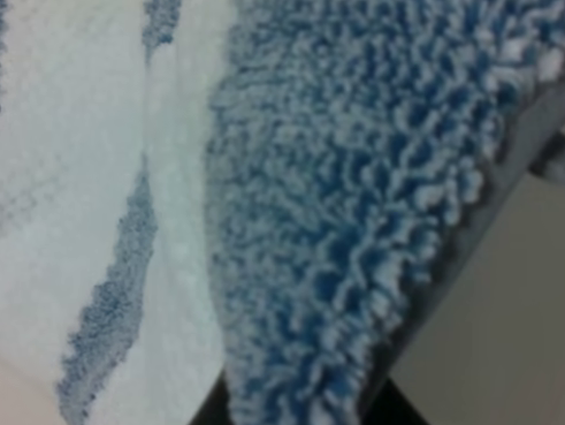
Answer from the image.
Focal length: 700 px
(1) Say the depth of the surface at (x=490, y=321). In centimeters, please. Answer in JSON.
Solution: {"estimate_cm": 32.5}
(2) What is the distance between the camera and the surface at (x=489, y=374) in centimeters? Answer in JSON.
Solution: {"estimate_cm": 32.7}
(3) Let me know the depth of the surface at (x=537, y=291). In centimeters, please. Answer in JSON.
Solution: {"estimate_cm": 32.4}
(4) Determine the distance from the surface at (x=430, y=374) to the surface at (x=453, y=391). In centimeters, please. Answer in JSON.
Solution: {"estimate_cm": 1.3}
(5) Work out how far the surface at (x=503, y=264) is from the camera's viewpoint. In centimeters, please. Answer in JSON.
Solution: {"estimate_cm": 32.3}
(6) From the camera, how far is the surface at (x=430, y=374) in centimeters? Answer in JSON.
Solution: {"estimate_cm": 32.8}
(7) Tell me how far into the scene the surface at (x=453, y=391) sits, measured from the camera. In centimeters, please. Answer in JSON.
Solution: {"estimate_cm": 32.8}
